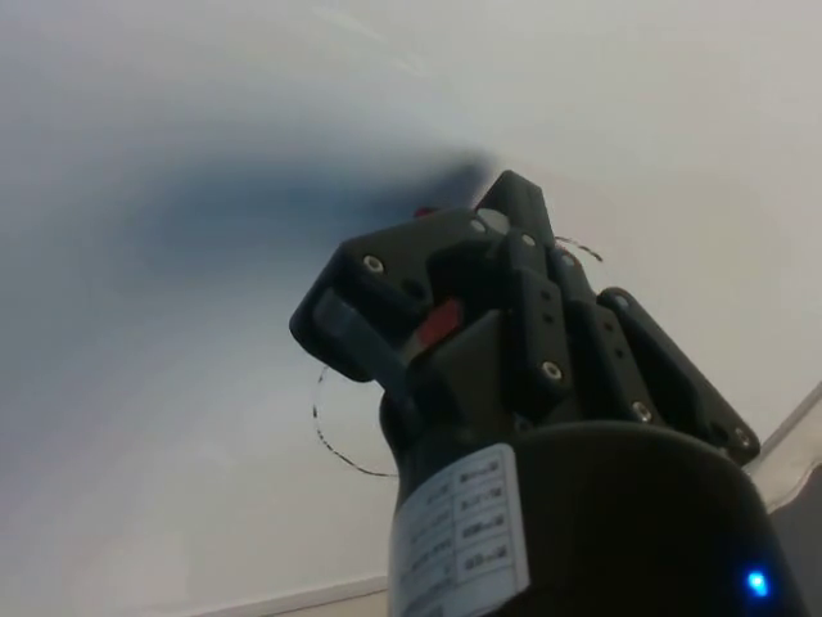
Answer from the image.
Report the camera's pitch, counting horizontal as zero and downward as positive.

40°

